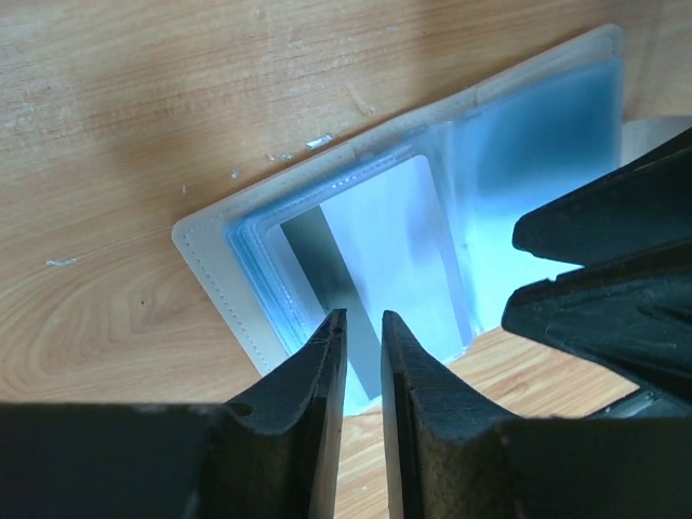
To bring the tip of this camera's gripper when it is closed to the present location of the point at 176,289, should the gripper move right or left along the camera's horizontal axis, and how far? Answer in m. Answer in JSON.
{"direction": "left", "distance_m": 0.057}

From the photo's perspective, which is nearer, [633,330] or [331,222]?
[633,330]

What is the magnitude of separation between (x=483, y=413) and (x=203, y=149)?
0.099 meters

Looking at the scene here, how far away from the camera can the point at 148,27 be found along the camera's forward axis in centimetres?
11.2

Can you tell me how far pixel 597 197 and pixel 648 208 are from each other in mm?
14

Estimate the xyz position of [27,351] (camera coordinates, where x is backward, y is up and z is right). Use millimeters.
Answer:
(-137, -27, -92)

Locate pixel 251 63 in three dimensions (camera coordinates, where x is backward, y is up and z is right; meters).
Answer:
(-0.124, 0.051, -0.025)

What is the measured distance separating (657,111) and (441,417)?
0.184 metres

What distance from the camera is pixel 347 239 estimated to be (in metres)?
0.154

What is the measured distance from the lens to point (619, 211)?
13.6 centimetres

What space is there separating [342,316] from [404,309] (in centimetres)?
4.2

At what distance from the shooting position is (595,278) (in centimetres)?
11.1

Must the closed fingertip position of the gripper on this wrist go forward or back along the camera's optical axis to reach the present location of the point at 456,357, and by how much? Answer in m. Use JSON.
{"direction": "forward", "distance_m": 0.051}

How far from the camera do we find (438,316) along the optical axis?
7.18 inches

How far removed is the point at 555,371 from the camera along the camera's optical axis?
0.246 metres

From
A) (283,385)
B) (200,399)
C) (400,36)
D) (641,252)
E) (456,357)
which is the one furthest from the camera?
(456,357)

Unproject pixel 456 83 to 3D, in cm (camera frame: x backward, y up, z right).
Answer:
(-14.8, 5.6, 3.5)

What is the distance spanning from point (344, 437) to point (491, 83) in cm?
15.5

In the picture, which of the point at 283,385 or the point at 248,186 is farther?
the point at 248,186

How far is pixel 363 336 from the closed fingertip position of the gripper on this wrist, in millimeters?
27

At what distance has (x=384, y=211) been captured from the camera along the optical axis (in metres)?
0.154

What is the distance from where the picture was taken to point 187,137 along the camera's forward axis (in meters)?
0.127

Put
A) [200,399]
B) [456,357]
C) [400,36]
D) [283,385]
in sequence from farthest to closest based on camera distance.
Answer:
[456,357], [200,399], [400,36], [283,385]

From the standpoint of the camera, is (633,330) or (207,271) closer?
(633,330)

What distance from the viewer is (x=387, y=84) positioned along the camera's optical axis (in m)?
0.140

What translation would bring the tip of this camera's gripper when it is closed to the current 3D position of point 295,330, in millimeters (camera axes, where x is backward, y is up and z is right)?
(-15, -6, -23)

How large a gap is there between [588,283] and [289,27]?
0.330 feet
